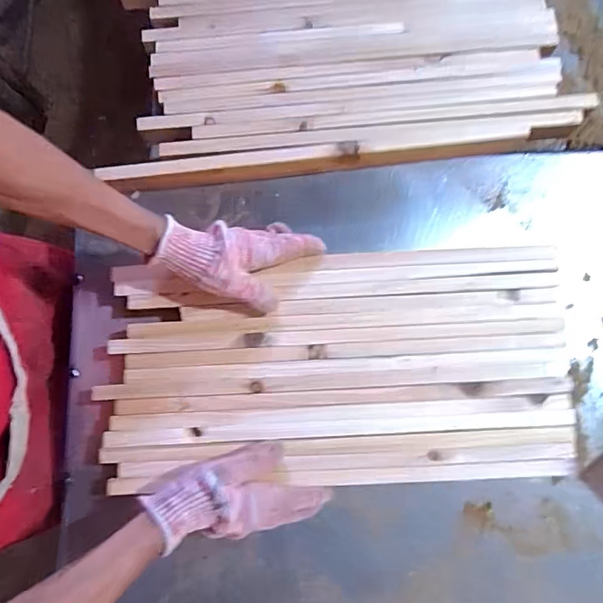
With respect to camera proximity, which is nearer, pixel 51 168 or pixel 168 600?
pixel 51 168

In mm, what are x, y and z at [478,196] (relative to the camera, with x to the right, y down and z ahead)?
(216, -128, 578)

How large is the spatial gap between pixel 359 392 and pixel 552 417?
0.208 metres

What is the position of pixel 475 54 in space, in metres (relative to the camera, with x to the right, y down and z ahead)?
(0.211, -0.300, 0.575)

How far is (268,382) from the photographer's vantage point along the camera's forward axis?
51.9 cm

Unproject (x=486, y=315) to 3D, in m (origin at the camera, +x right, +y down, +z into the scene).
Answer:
(0.206, 0.015, 0.527)

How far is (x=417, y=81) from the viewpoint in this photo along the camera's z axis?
1.875 feet

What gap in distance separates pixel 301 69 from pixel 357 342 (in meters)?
0.337

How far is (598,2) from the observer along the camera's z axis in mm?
628

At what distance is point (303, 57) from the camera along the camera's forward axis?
0.577 m

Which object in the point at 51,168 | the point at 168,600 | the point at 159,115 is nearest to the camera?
the point at 51,168

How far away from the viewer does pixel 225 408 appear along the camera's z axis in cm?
51.6

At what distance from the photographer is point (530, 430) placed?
509mm

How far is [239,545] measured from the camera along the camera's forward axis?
1.733 feet

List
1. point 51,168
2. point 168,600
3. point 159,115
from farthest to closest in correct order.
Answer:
point 159,115
point 168,600
point 51,168

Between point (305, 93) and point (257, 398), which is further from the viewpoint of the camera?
point (305, 93)

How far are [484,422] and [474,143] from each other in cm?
31.7

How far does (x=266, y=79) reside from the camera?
0.574 metres

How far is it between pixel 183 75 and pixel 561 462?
24.28 inches

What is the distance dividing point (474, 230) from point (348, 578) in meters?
0.425

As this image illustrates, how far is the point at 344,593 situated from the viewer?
52.3cm

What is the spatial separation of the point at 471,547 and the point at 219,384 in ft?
1.101

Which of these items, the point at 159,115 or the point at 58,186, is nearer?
the point at 58,186
